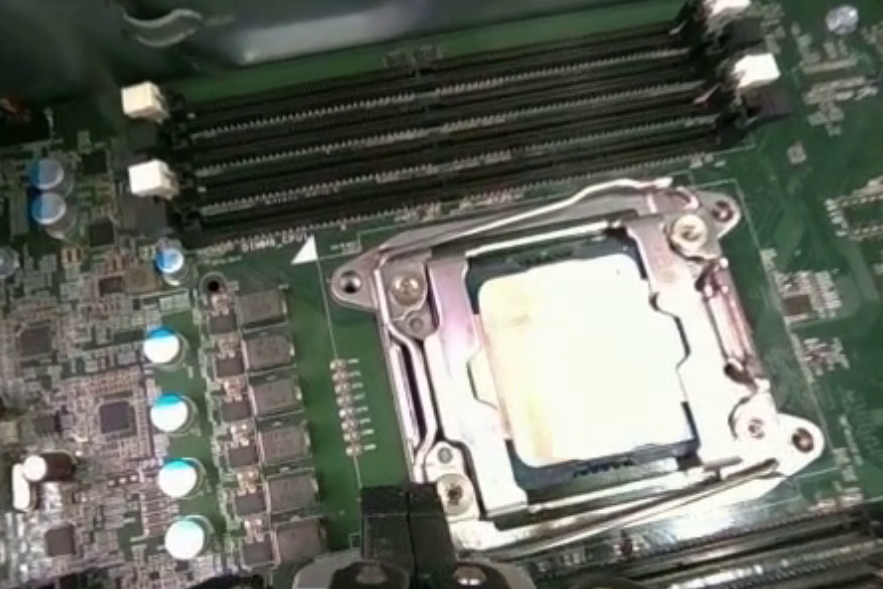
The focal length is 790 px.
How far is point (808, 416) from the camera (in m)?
0.181
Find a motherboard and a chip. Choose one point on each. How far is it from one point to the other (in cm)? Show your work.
Motherboard: pixel (567, 271), depth ~ 18.2 cm
Chip: pixel (257, 307), depth ~ 18.1 cm
Gap in the image plane ~ 7.2 cm
Depth gap = 18.2 - 18.1 = 0.1 cm
Total distance = sqrt(gap in the image plane**2 + depth gap**2) = sqrt(7.2**2 + 0.1**2) = 7.2 cm
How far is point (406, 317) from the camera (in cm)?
18.3
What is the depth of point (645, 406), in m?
0.174
